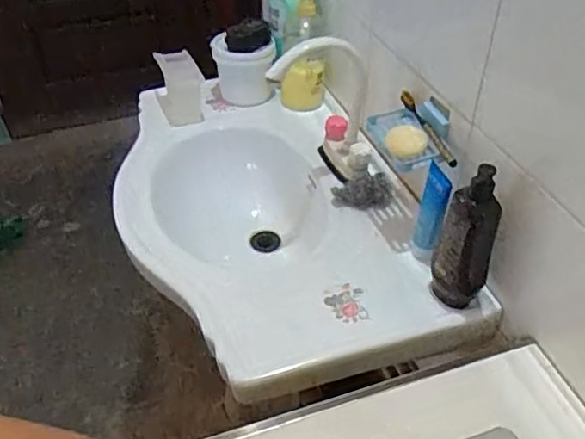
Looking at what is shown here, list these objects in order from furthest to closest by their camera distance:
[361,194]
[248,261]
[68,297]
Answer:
[68,297] → [248,261] → [361,194]

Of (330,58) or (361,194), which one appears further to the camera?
(330,58)

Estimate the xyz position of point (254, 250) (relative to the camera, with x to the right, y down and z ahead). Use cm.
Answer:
(-7.3, 5.8, 115.9)

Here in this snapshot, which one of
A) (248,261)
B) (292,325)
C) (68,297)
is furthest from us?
(68,297)

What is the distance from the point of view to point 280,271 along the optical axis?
934 millimetres

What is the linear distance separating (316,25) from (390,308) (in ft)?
2.04

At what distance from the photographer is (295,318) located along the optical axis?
2.754 ft

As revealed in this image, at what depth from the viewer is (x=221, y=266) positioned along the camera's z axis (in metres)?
0.95

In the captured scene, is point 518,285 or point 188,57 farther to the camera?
point 188,57

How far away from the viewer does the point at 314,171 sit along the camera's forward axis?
1.10 metres

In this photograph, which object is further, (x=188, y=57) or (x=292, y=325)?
(x=188, y=57)

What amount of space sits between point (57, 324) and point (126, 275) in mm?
256

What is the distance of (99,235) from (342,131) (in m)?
1.17

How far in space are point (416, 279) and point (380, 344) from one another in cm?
13.8

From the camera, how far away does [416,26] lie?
1.26 meters

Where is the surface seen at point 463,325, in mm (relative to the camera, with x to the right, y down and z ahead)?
(236, 147, 833)

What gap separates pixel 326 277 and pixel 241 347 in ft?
0.57

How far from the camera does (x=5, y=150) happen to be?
238.1 cm

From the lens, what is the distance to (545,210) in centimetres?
78.1

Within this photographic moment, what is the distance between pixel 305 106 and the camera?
125.0cm

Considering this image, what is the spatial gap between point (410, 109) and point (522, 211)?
0.24 metres

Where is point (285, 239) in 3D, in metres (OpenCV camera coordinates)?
(-0.014, 0.039, 1.155)

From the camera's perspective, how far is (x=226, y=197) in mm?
1171
